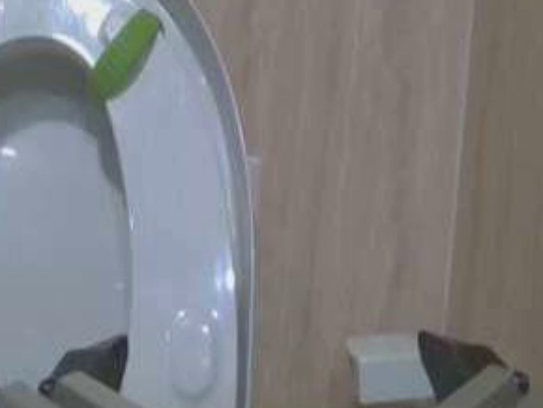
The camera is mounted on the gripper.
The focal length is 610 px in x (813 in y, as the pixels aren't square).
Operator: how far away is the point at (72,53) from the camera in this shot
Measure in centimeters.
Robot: about 49.6 cm
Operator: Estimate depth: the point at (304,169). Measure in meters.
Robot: about 0.780 m
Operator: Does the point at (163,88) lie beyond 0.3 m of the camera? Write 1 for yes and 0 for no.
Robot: 1
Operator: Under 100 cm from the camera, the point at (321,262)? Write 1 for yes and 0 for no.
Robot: 1
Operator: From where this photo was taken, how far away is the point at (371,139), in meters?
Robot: about 0.793 m
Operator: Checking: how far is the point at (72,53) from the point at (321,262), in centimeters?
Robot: about 38.6 cm
